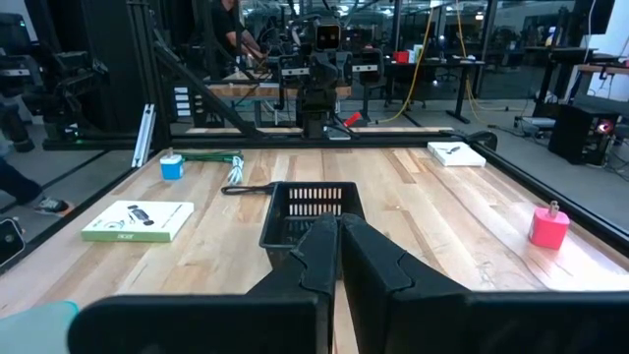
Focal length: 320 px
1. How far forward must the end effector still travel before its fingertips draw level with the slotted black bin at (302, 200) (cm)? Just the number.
31.8
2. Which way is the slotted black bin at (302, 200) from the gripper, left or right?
left
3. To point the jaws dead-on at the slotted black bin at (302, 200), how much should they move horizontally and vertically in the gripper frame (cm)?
left by 2.7; down by 13.8
